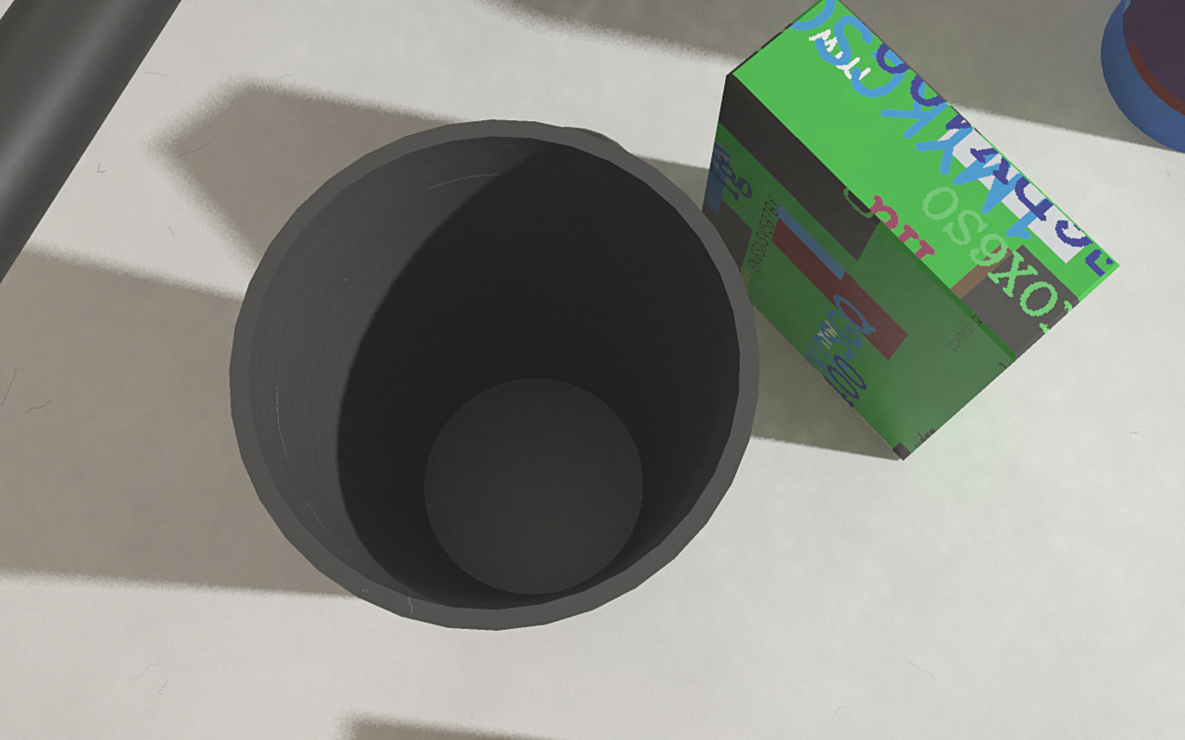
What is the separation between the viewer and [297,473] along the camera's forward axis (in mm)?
206

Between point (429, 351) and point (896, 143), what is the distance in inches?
4.10

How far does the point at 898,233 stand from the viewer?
22.3 cm

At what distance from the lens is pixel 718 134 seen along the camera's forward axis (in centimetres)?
25.4

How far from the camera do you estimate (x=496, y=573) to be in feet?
0.95

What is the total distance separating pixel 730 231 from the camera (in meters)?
0.29

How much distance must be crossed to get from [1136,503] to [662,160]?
14.0 centimetres

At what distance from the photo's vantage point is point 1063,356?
1.006 ft

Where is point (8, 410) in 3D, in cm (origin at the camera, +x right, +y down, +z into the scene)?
(-14.1, 1.0, 30.6)

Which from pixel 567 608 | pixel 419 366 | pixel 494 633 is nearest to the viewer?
pixel 567 608

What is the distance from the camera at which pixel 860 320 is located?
0.26 m

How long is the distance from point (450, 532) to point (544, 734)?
0.165 ft

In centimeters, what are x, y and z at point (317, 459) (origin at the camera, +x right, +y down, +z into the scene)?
(-4.8, 1.5, 22.0)

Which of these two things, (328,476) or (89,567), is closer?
(328,476)

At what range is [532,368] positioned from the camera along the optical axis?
297 millimetres

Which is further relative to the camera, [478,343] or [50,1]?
[478,343]
